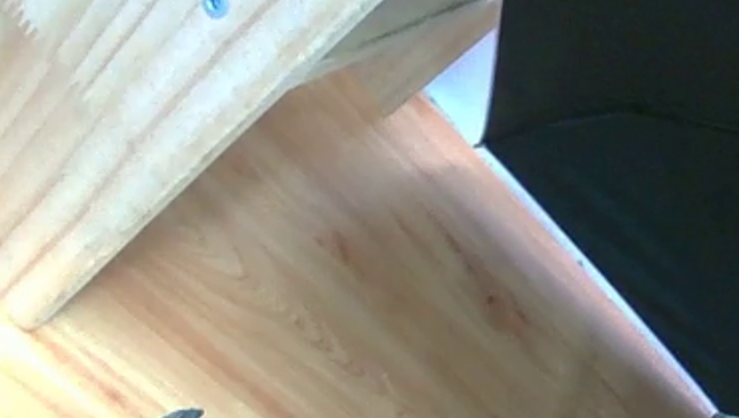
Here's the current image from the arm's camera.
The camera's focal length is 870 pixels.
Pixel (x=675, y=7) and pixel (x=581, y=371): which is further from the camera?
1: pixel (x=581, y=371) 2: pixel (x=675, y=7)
1
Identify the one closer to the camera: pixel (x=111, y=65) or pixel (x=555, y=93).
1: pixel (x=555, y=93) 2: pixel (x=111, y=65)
2
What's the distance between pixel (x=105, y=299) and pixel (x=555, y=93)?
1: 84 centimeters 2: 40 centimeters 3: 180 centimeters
2
